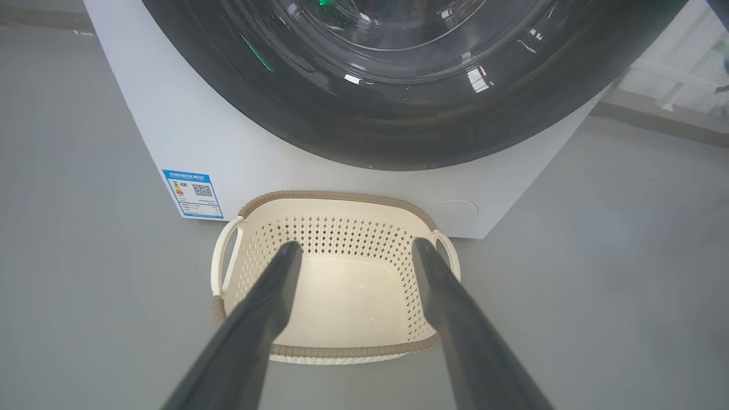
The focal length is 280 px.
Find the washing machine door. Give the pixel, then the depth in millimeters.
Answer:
(399, 137), 318 millimeters

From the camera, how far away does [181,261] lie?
0.44 m

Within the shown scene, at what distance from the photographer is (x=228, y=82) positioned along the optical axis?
267 mm

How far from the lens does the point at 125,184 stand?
1.624ft

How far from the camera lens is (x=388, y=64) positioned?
303mm

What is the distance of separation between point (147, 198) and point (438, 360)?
0.56 meters

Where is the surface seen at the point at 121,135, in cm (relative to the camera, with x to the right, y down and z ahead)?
(-50.3, -13.2, 55.2)

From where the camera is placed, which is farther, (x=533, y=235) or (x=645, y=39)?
(x=533, y=235)

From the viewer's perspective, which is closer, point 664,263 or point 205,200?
point 205,200

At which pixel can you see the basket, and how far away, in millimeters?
[335, 197], 414 millimeters

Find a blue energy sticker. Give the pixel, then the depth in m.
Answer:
(193, 193), 0.422 m

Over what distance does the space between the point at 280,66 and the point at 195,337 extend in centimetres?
36.7

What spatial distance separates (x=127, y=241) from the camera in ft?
1.43

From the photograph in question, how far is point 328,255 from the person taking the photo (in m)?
0.48

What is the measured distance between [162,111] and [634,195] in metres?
1.18

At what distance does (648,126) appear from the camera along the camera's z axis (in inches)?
49.44

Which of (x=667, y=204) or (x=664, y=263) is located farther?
(x=667, y=204)

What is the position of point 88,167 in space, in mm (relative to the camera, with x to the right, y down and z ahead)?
(-523, -61, 500)

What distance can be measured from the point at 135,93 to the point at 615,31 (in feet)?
1.60

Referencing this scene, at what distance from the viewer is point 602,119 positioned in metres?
1.26
